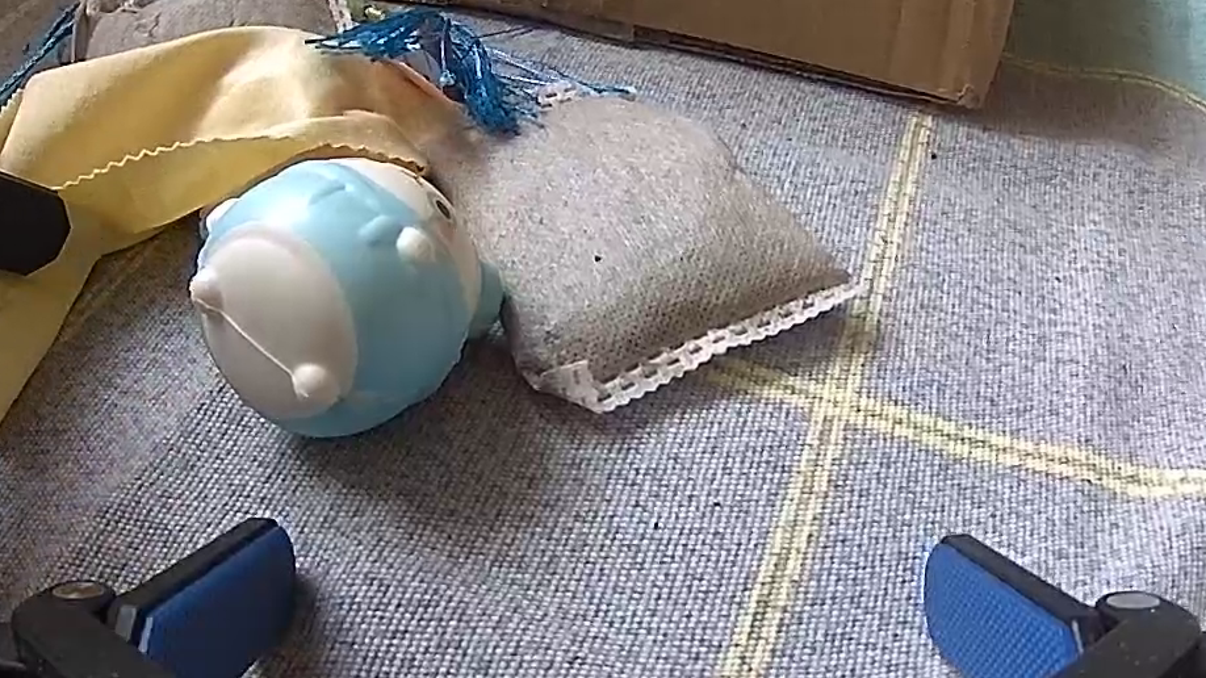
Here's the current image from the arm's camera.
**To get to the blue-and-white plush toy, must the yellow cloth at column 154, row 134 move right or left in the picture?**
right

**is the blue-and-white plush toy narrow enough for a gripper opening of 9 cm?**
yes

